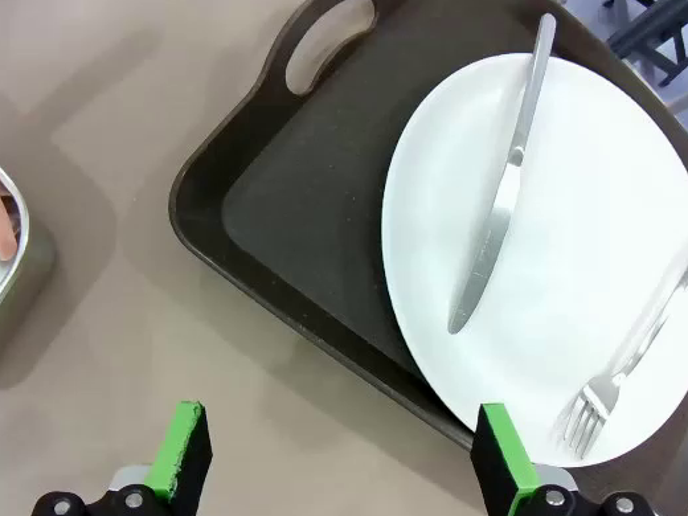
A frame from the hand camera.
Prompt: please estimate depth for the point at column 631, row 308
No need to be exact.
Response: 0.28 m

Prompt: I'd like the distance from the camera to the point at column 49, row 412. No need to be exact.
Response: 0.21 m

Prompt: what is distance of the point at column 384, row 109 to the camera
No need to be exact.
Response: 0.27 m

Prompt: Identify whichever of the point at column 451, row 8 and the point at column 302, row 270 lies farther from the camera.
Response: The point at column 451, row 8

